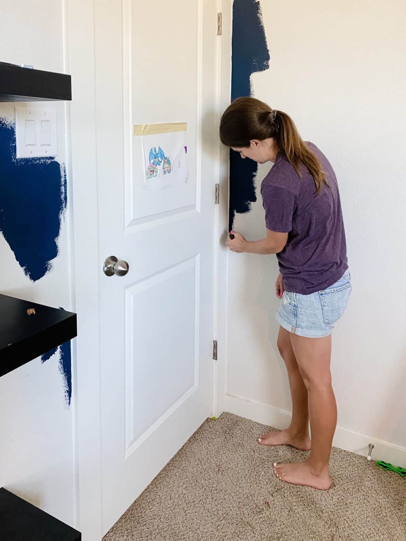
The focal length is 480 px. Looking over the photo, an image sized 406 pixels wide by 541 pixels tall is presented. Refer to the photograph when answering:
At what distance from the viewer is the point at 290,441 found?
214 centimetres

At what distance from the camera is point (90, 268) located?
1411 millimetres

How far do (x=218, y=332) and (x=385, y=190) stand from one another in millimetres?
974

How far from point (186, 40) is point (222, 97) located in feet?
1.09

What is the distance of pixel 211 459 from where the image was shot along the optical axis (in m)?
2.05

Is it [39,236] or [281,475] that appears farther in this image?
[281,475]

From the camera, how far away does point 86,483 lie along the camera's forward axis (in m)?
1.50

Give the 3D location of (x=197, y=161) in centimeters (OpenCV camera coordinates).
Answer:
(-2, -44, 196)

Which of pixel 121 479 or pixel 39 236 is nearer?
pixel 39 236

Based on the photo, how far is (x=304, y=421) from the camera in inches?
82.9

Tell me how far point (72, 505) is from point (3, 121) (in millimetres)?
1111

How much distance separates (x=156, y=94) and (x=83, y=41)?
40 centimetres

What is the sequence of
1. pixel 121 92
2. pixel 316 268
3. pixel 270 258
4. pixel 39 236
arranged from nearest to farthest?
pixel 39 236 → pixel 121 92 → pixel 316 268 → pixel 270 258

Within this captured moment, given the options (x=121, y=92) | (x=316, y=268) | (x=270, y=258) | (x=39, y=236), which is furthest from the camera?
(x=270, y=258)

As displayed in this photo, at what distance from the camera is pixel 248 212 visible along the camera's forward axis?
218cm

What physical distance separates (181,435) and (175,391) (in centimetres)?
24

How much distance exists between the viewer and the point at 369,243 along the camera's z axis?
1935 millimetres

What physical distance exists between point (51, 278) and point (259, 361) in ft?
4.16

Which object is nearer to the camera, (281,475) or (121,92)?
(121,92)

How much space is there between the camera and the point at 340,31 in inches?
72.1

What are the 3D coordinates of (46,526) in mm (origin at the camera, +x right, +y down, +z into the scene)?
(-357, 586, 1107)

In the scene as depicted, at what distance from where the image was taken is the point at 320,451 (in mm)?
1895

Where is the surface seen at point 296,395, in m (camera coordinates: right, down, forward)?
(0.40, 0.53, 2.08)
